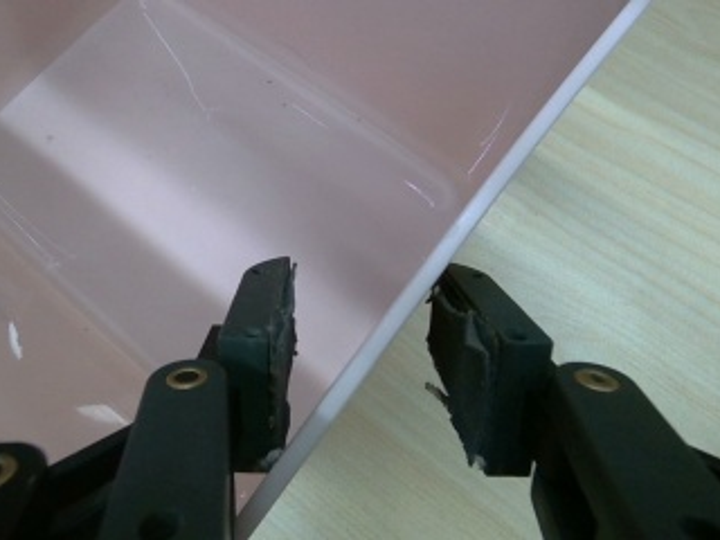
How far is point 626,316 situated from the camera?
0.204 m

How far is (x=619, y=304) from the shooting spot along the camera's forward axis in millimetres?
205

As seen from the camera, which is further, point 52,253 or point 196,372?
point 52,253

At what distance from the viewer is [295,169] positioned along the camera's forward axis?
0.215 meters

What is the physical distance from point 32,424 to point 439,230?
0.184 m

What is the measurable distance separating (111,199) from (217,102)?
6.6 centimetres

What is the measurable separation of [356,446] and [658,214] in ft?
0.519

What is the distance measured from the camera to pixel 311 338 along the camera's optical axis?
0.197 m

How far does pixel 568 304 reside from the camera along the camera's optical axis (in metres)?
0.204

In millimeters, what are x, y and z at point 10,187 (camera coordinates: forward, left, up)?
(210, 160, 38)

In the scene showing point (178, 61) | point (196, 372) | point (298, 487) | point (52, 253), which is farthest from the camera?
point (178, 61)

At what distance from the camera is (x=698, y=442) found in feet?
0.630

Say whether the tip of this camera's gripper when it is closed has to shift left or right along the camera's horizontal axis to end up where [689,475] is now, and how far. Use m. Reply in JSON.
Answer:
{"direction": "right", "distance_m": 0.037}

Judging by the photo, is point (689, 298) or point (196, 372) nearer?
point (196, 372)

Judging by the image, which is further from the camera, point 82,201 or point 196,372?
point 82,201

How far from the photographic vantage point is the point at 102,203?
0.209 metres

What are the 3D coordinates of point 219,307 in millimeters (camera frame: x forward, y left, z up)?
(199, 58, -15)

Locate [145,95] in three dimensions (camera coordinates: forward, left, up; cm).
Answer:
(22.4, 10.2, 8.3)

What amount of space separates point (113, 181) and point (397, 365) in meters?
0.149

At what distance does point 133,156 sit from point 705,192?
0.250 m

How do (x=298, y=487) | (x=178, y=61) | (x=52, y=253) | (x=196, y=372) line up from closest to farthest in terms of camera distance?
1. (x=196, y=372)
2. (x=298, y=487)
3. (x=52, y=253)
4. (x=178, y=61)

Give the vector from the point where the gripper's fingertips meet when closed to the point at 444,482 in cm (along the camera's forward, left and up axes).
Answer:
(7.2, -3.2, -7.3)

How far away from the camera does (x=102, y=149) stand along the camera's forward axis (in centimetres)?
21.6

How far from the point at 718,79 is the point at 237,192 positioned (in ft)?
0.731

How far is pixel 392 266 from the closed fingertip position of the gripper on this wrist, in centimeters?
9.4

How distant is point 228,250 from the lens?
205 mm

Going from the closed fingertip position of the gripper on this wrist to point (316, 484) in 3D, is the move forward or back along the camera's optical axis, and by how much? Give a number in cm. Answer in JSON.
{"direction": "forward", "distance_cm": 7.0}
